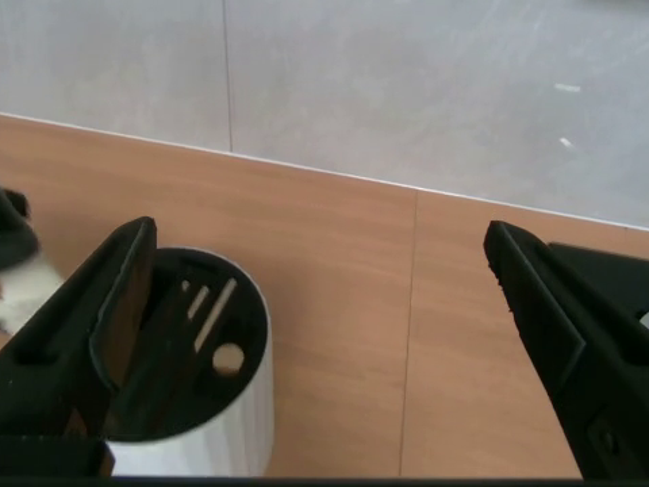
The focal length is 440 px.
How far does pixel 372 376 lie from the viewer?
458 mm

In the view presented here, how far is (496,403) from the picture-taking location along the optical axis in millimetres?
446

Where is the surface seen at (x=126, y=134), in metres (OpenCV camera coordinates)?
(-0.321, -0.177, 0.692)

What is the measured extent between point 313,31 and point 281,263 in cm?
28.6

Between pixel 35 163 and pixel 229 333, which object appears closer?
pixel 229 333

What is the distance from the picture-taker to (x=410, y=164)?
25.25 inches

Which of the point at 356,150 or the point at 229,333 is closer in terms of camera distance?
the point at 229,333

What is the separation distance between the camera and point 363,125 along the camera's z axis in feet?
2.001

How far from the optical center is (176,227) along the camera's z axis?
1.969 ft

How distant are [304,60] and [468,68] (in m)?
0.198

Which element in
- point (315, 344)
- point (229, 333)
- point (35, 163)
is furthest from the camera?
point (35, 163)

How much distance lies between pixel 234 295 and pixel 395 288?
27.2 cm

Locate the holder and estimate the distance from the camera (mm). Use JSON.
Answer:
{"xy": [199, 371], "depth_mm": 286}

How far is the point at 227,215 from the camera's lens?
24.53 inches

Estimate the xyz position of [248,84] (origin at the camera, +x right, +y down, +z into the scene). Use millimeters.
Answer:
(-105, -217, 596)

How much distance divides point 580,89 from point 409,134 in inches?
7.87

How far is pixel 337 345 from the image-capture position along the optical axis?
482 millimetres

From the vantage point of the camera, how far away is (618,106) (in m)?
0.538
